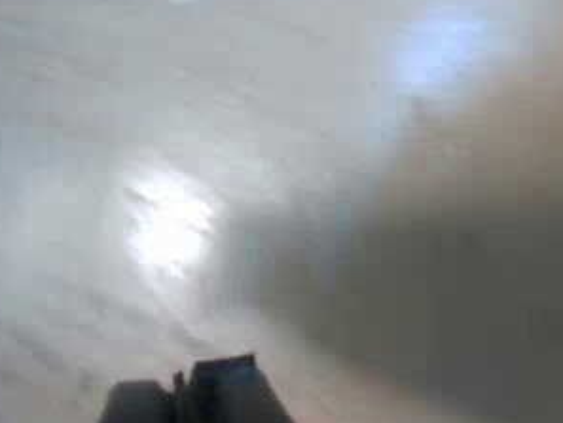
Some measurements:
Operator: How far would I have to move to get from the point at (x=544, y=410) to the point at (x=76, y=312) in a straight line in cm? Return JSON.
Robot: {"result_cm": 6.6}
Operator: What's the camera depth reading for the point at (x=44, y=374) in cm? Return JSON.
Robot: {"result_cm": 17.2}
Operator: Could you estimate how far the point at (x=544, y=410) is from the camera in cm? Return JSON.
Robot: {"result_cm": 15.5}
Operator: What's the camera depth reading for the point at (x=18, y=285) in cm? Return JSON.
Robot: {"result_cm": 17.0}
Operator: I want to know how far the point at (x=76, y=312) is from the camera. [cm] Return JSON.
Robot: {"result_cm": 16.8}
Operator: How far away does the point at (x=442, y=213) sit from the point where this was shot in cm? Return JSON.
Robot: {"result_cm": 15.3}
Operator: The point at (x=323, y=399) is how far from the camera in cm? Return JSON.
Robot: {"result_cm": 16.2}
